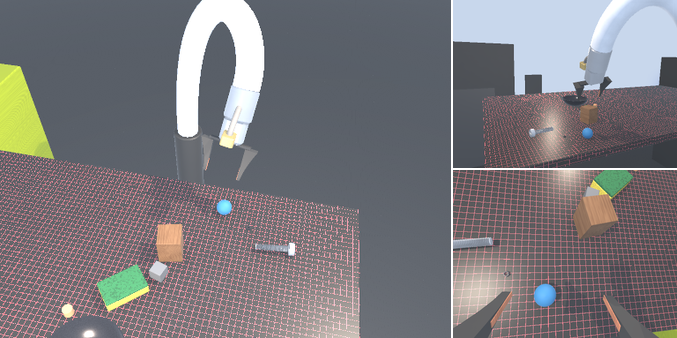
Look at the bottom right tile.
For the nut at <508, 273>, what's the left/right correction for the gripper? left by 10.0 centimetres
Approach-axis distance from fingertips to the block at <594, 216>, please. 14.1 centimetres
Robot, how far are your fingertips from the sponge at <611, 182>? 31.9 centimetres
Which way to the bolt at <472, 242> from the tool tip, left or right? left
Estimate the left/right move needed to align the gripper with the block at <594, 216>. right by 6.2 centimetres
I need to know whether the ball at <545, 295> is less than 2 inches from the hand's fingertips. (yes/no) no
